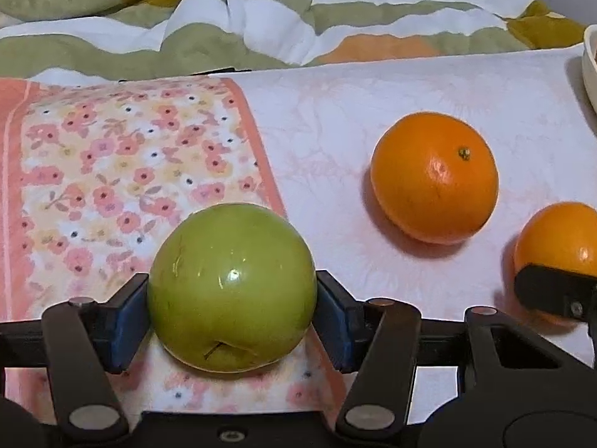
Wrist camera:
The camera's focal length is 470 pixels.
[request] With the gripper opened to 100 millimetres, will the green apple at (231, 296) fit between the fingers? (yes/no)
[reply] Yes
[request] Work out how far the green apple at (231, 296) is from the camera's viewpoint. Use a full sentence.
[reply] The distance between the lens and the green apple at (231, 296) is 121 millimetres.
